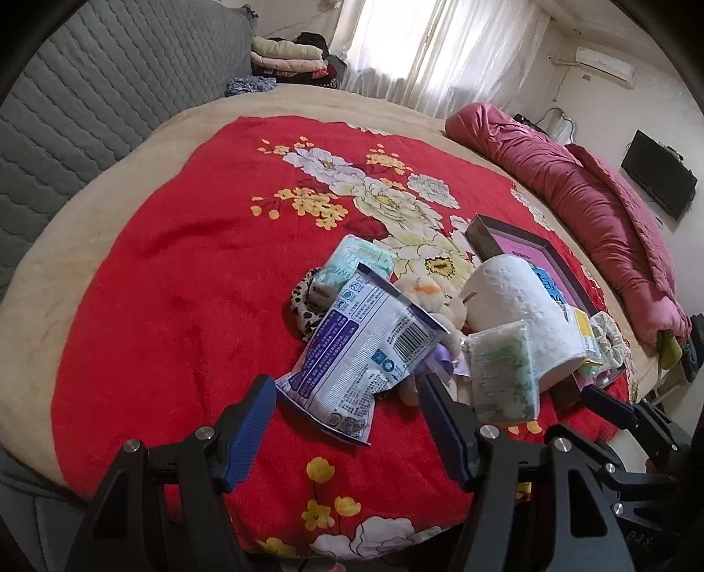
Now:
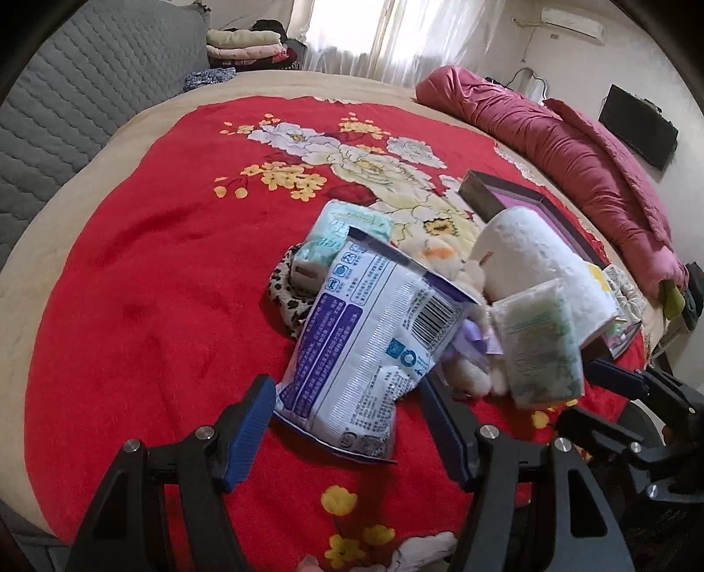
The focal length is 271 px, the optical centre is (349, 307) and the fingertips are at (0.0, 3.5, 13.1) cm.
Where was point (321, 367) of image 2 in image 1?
[323, 362]
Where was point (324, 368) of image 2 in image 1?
[325, 363]
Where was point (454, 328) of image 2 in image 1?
[428, 349]
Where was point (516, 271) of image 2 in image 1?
[495, 310]
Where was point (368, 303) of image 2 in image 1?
[363, 321]
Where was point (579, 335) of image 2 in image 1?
[538, 369]
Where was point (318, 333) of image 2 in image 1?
[324, 338]
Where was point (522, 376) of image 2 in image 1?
[484, 397]
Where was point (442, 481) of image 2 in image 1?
[409, 472]
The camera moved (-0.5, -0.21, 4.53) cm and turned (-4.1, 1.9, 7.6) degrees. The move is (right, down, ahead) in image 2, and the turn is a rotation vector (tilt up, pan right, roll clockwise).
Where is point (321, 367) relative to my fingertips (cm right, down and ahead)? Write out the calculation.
Same point in image 1: (323, 362)
Lens distortion: small
Corrected for the turn = (323, 362) rotated by (4.1, -1.9, -7.6) degrees = (320, 346)
Disparity in y = 346 - 367 = -21 px
Pixels from centre = 346 - 307 = 39 px
Depth = (focal length · move down - pixels from centre · move ahead) / disparity = (271 · (-0.21) - 39 · 4.53) / (-21) = (-56.91 - 176.67) / (-21) = -233.58 / (-21) = 11.1 cm
Right of the camera = (x - centre x) · depth / focal length = (321 - 349) · 11.1 / 271 = -1.1 cm
Down from the camera = (y - centre y) · depth / focal length = (367 - 307) · 11.1 / 271 = 2.5 cm
From the fingertips = (right, down, depth) - fingertips = (-1.1, 2.5, 11.1) - (0.0, 3.5, 13.1) = (-1.1, -1.0, -2.0) cm
Between the fingers? maybe
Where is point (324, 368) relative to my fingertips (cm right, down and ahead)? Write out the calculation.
Same point in image 1: (325, 363)
Lens distortion: small
Corrected for the turn = (325, 363) rotated by (4.1, -1.9, -7.6) degrees = (323, 346)
Disparity in y = 346 - 368 = -22 px
Pixels from centre = 346 - 307 = 39 px
Depth = (focal length · move down - pixels from centre · move ahead) / disparity = (271 · (-0.21) - 39 · 4.53) / (-22) = (-56.91 - 176.67) / (-22) = -233.58 / (-22) = 10.6 cm
Right of the camera = (x - centre x) · depth / focal length = (324 - 349) · 10.6 / 271 = -1.0 cm
Down from the camera = (y - centre y) · depth / focal length = (368 - 307) · 10.6 / 271 = 2.4 cm
From the fingertips = (right, down, depth) - fingertips = (-1.0, 2.4, 10.6) - (0.0, 3.5, 13.1) = (-1.0, -1.1, -2.5) cm
Between the fingers? maybe
